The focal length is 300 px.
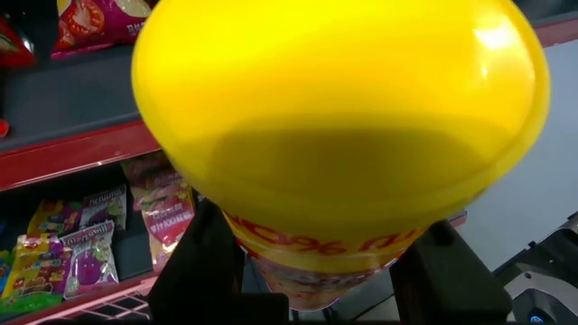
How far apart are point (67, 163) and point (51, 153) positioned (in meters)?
0.018

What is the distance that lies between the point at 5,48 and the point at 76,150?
8.40 inches

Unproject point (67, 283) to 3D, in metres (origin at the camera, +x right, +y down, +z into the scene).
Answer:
(-0.462, 0.242, 0.600)

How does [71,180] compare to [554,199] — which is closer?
[71,180]

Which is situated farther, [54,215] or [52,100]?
[54,215]

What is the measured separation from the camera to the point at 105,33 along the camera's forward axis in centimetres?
40.9

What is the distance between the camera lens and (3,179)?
0.316 meters

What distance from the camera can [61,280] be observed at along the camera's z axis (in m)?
0.607

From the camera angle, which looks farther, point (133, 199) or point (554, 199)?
point (554, 199)

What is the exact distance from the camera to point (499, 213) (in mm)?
1341

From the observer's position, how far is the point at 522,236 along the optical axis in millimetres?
1290

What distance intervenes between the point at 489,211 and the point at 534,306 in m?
1.139

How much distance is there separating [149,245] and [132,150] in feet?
1.304

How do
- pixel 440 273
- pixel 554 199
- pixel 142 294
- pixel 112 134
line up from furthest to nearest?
1. pixel 554 199
2. pixel 142 294
3. pixel 112 134
4. pixel 440 273

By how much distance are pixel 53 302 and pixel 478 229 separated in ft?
4.806

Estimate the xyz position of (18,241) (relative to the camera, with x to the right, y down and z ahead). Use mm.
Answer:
(-599, 165, 641)

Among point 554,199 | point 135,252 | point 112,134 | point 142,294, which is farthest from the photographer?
point 554,199

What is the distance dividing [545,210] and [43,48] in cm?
184.6

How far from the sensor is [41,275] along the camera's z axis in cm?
60.8

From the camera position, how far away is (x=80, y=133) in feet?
1.057

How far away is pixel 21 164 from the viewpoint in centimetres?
31.5

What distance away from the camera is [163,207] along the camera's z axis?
677 millimetres

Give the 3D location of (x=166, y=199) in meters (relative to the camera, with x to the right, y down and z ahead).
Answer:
(-0.293, 0.079, 0.689)
